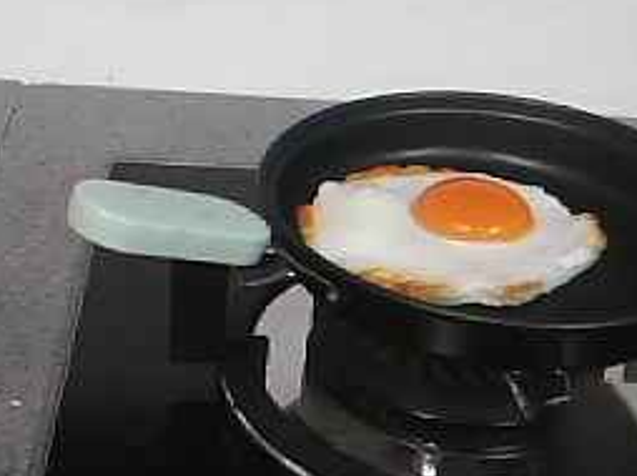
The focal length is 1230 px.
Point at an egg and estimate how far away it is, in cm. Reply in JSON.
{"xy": [452, 236], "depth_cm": 42.9}
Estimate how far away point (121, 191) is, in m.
0.365
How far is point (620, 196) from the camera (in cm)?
47.1
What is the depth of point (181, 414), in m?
0.450
